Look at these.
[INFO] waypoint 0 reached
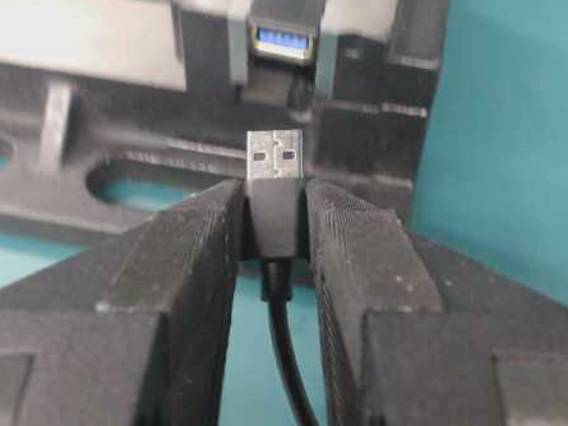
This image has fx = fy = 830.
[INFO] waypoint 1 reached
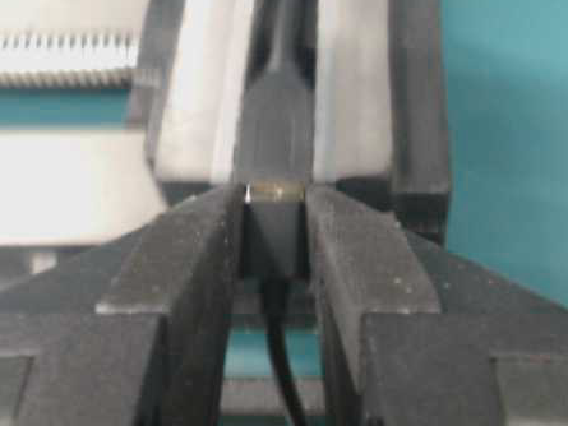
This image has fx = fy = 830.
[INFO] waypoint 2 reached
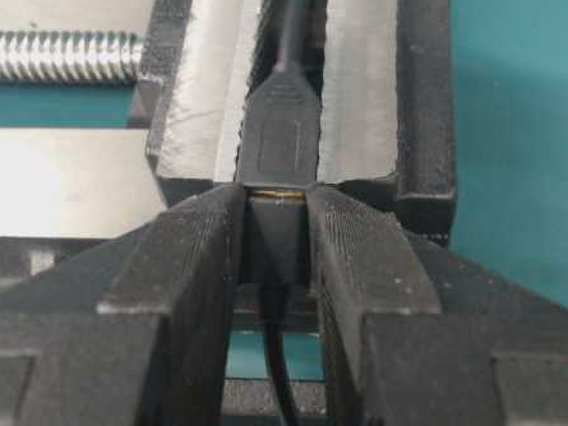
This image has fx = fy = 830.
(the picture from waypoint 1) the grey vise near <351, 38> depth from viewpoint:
204 mm.
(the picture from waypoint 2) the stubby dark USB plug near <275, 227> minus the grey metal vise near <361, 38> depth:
-36 mm.
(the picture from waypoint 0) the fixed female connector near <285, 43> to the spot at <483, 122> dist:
88 mm.
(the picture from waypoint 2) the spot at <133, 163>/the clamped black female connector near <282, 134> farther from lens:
The spot at <133, 163>.
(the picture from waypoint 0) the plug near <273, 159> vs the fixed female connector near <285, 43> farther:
The fixed female connector.
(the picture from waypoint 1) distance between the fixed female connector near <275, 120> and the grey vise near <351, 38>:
31 mm.
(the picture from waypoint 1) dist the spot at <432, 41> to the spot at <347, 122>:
41 mm.
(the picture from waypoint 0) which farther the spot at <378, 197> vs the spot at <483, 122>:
The spot at <483, 122>.
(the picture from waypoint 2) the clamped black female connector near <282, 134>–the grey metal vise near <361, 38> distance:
34 mm.
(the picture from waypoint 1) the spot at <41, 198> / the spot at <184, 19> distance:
62 mm.
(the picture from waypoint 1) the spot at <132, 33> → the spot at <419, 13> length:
93 mm.
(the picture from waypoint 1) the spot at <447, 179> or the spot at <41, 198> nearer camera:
The spot at <447, 179>.
